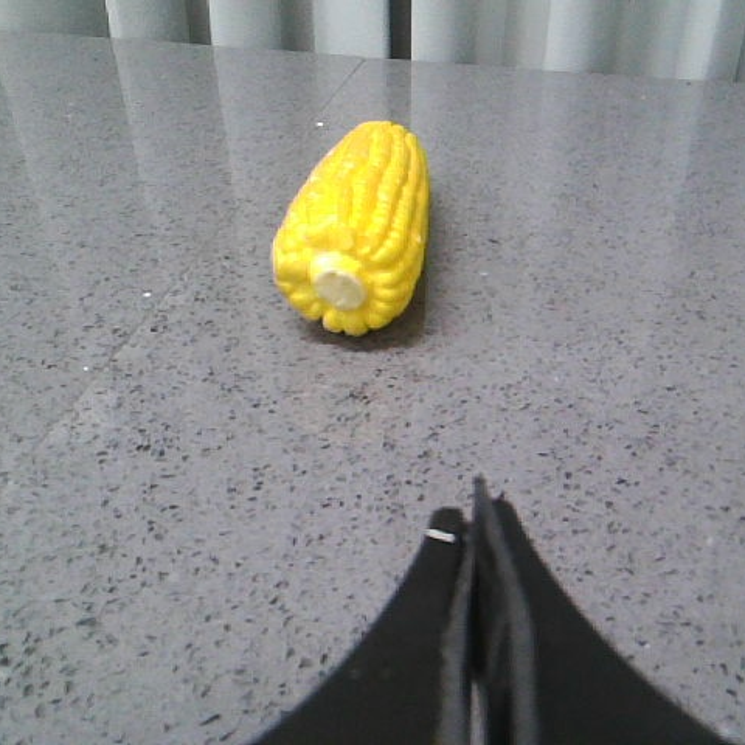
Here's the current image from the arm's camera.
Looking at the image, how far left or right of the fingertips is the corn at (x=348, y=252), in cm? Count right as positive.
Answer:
-4
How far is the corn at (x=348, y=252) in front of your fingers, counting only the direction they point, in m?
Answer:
0.15
